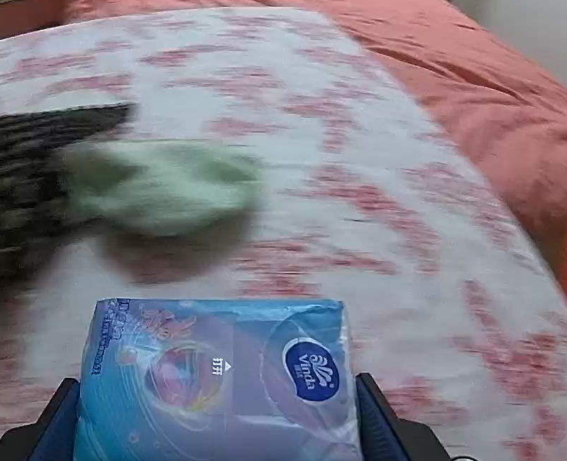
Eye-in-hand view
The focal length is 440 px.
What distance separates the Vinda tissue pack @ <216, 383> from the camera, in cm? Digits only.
10.0
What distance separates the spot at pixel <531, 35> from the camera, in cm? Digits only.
233.5
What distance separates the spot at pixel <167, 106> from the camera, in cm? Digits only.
23.4
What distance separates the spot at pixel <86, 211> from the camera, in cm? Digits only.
16.0
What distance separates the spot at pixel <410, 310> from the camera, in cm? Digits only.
15.6
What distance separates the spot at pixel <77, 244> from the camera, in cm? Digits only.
15.8
